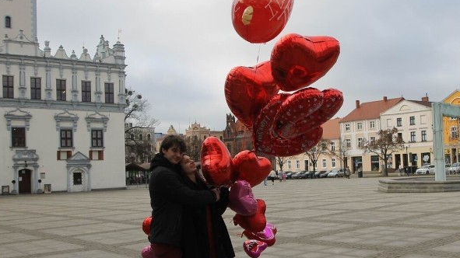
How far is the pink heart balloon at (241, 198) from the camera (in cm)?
489.8
